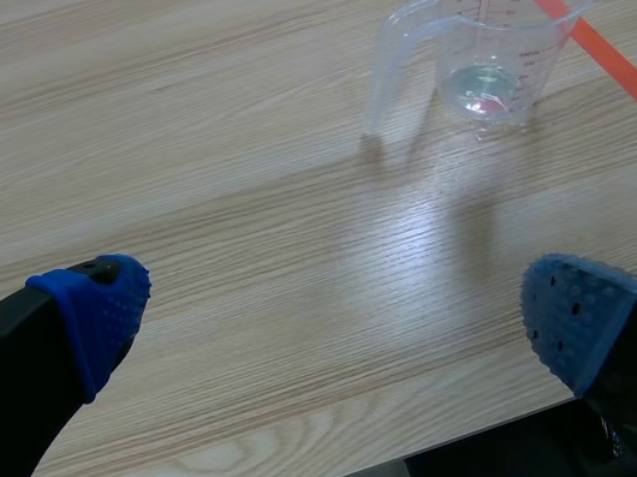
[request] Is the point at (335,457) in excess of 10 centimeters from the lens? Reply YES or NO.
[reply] YES
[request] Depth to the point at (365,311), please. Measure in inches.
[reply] 11.2 inches
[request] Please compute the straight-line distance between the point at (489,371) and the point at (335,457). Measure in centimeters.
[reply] 9.6 centimeters
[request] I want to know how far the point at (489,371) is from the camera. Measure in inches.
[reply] 10.2 inches
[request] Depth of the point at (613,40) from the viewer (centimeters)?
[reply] 38.4 centimeters
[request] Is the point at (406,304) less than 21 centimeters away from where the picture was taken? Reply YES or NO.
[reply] NO
